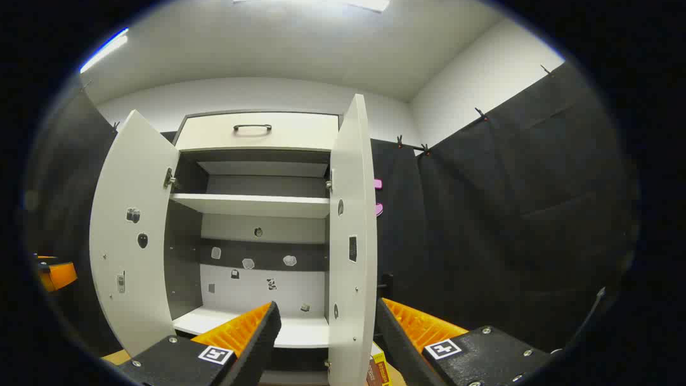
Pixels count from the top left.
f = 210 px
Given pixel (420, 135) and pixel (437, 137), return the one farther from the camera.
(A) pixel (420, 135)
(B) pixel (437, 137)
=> (A) pixel (420, 135)
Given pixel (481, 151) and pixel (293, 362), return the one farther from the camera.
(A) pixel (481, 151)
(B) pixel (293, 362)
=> (A) pixel (481, 151)
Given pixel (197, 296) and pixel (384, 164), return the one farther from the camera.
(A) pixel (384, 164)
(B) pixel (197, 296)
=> (A) pixel (384, 164)
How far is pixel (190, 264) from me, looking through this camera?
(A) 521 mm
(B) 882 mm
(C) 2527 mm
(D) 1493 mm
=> (A) 521 mm
